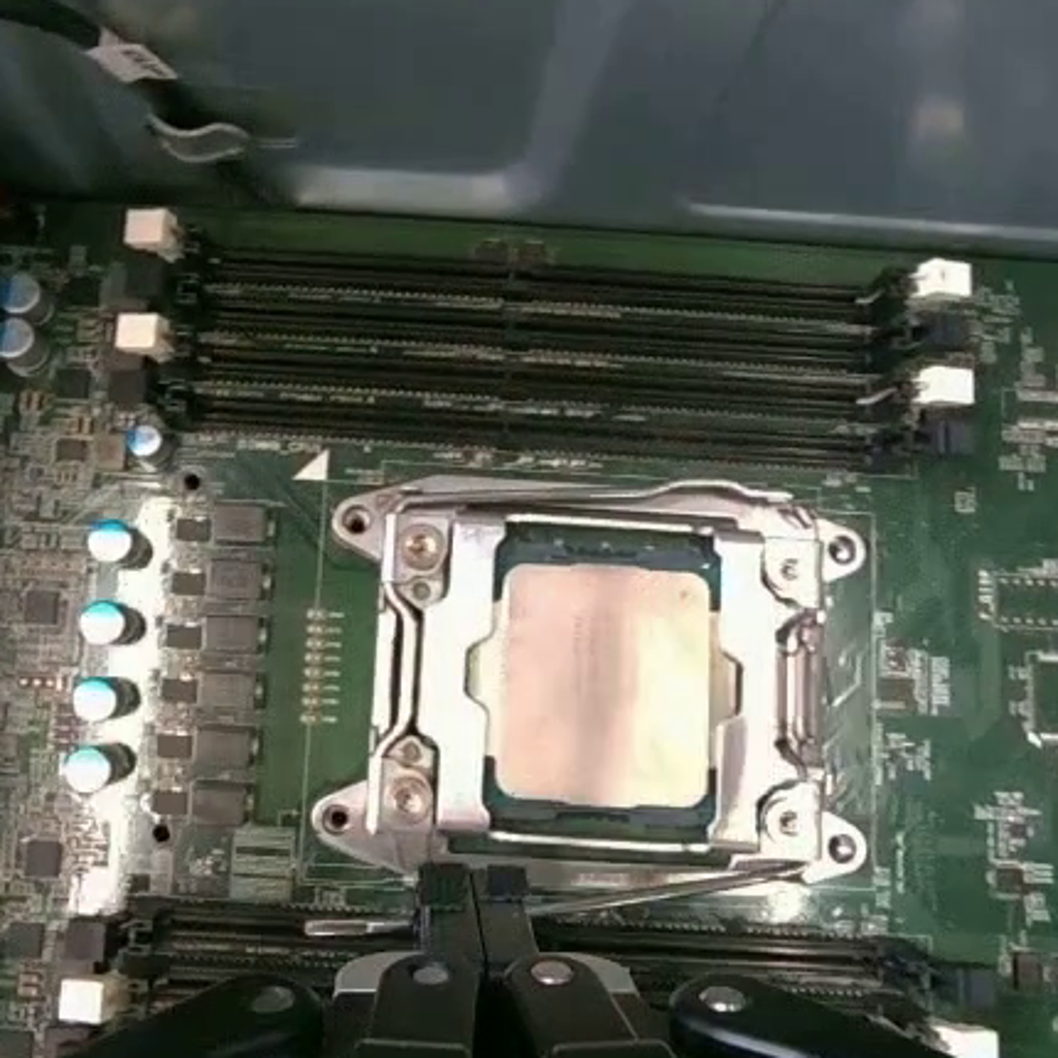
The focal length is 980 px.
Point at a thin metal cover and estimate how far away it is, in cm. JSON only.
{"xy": [606, 643], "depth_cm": 17.8}
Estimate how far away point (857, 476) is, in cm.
19.1
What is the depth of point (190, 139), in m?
0.17
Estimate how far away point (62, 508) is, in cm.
18.7
